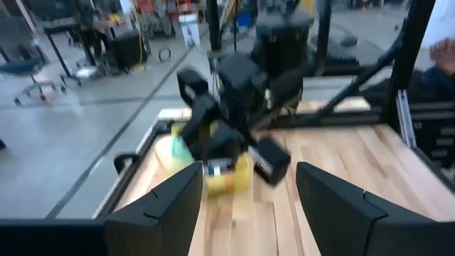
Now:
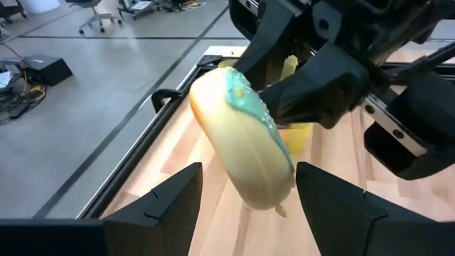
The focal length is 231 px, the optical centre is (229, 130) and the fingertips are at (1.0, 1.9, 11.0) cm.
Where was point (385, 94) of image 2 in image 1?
[257, 146]
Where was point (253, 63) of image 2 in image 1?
[189, 132]
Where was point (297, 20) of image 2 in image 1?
[211, 110]
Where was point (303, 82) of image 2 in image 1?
[213, 142]
